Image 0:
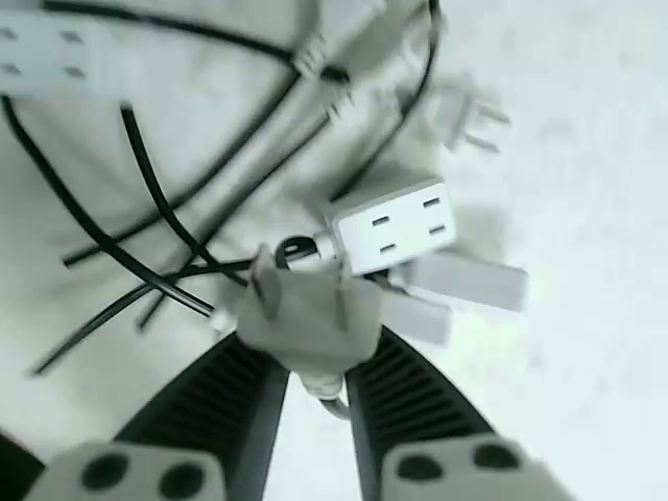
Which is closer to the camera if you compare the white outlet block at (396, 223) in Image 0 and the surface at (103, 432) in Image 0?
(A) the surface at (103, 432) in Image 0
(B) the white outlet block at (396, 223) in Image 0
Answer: B
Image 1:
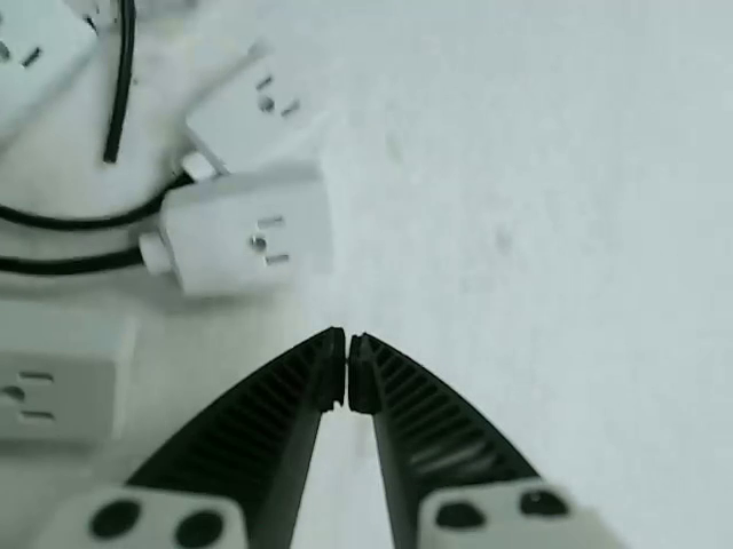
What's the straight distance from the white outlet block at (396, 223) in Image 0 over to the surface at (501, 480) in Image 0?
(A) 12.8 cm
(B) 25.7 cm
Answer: A
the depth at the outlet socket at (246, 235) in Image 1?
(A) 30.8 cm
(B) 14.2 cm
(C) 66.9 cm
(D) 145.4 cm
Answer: B
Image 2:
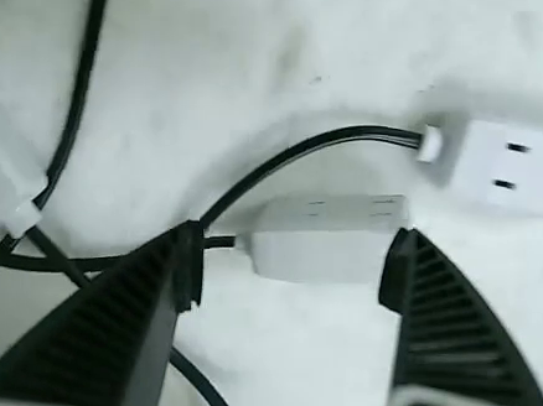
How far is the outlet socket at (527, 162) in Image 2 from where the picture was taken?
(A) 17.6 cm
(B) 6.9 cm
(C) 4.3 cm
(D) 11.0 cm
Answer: A
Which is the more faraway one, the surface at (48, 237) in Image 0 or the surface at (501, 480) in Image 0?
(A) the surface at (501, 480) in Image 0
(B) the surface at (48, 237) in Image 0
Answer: B
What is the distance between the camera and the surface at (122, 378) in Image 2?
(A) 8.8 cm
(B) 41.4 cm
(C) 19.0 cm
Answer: A
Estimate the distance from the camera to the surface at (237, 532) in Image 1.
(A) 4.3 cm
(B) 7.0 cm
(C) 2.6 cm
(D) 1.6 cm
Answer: B
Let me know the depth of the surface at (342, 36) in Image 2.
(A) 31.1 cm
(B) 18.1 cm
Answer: B
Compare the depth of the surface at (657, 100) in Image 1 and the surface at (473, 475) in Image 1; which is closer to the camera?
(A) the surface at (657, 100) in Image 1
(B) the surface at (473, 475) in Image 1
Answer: B
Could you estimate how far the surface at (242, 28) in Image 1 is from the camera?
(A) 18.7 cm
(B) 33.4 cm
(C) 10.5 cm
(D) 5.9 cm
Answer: A
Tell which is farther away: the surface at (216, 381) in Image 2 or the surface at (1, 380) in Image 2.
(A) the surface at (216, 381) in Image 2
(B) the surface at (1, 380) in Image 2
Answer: A
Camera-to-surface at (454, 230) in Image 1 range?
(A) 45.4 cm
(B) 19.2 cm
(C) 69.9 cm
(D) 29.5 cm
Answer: B
